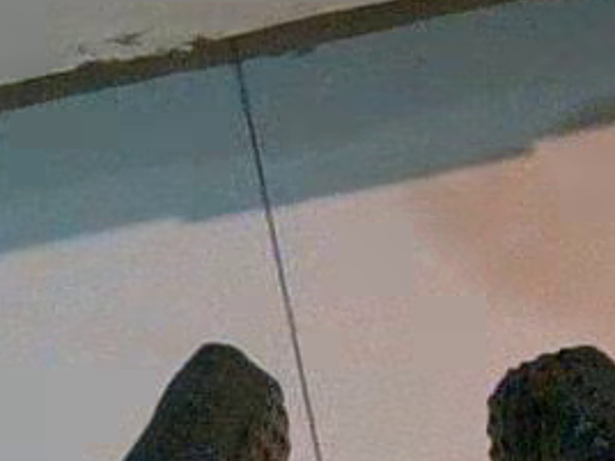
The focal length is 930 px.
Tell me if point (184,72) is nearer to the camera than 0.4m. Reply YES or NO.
NO
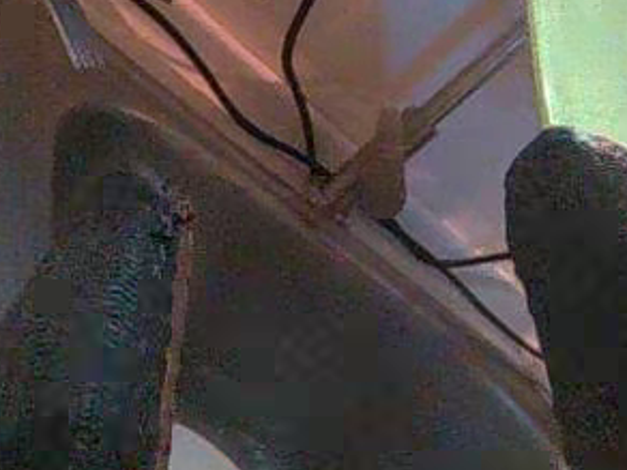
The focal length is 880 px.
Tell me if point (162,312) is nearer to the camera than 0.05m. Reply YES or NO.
NO
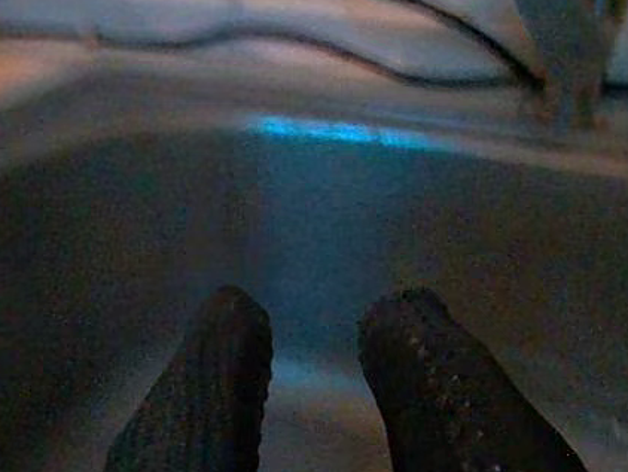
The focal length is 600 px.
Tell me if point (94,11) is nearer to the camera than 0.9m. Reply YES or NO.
YES
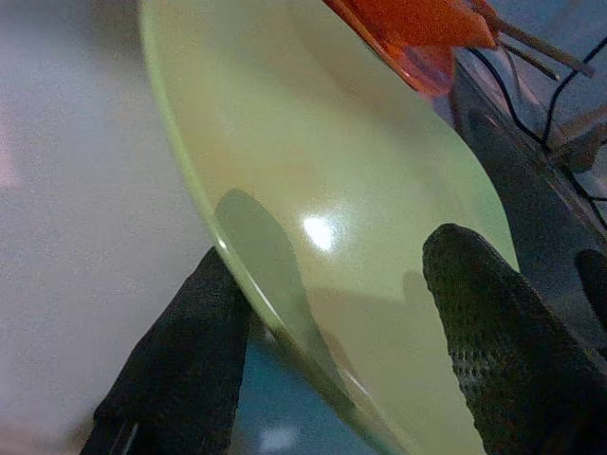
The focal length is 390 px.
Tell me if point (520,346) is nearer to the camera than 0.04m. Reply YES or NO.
NO
